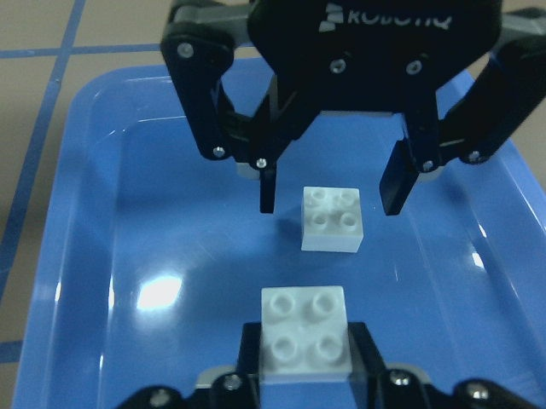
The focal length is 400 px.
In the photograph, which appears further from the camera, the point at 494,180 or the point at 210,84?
the point at 494,180

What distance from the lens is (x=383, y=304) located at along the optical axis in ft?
0.701

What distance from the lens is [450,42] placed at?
0.111 meters

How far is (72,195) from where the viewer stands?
0.697 feet

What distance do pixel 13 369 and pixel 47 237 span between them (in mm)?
67

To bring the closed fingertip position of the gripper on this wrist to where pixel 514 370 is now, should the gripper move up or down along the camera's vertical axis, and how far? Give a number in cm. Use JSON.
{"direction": "down", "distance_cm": 2.5}

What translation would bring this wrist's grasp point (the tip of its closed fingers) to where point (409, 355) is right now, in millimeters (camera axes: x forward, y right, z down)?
(39, 56, 19)

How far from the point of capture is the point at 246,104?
287 mm

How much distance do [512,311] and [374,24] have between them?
0.602ft

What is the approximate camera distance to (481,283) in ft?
0.728

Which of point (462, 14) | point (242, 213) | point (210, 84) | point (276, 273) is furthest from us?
point (242, 213)

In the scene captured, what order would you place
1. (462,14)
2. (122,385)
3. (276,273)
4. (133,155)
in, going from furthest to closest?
(133,155), (276,273), (122,385), (462,14)

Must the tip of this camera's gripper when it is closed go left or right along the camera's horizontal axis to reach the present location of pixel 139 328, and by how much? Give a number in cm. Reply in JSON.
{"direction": "left", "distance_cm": 8.1}

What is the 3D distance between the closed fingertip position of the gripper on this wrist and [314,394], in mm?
44

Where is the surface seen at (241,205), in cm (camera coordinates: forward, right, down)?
(24.6, -2.0, 0.1)

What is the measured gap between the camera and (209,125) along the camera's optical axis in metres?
0.152

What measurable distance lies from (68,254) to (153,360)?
0.220ft

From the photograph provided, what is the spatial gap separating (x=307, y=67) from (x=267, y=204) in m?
0.095

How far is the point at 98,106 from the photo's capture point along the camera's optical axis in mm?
253

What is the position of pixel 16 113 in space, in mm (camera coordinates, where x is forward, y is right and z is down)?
(288, -189, -66)

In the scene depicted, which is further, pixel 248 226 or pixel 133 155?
pixel 133 155

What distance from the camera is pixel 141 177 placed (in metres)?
0.255

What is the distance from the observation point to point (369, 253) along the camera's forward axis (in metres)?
0.230

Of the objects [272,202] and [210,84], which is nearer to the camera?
[210,84]

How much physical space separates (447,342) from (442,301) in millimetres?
22

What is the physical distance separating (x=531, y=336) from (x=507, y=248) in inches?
1.97

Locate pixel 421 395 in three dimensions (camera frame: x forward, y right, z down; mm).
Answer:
(105, 39, 51)
